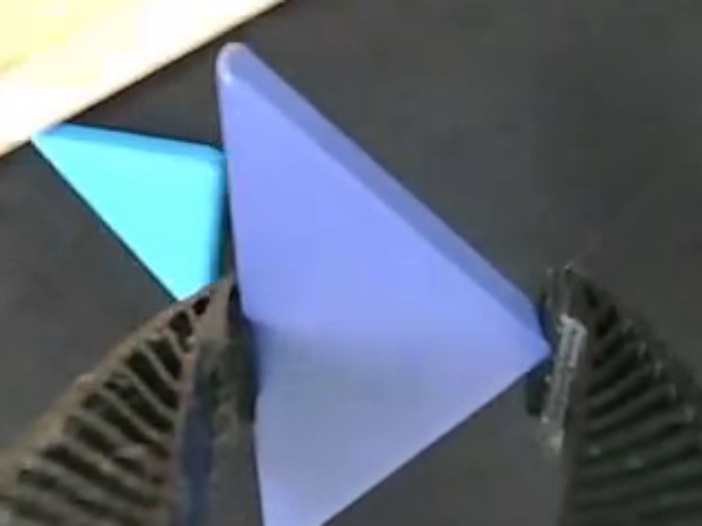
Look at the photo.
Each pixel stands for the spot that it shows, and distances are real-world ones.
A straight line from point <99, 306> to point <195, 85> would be five centimetres long.
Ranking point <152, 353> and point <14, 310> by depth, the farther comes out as point <14, 310>.
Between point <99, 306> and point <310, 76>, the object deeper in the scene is point <99, 306>.
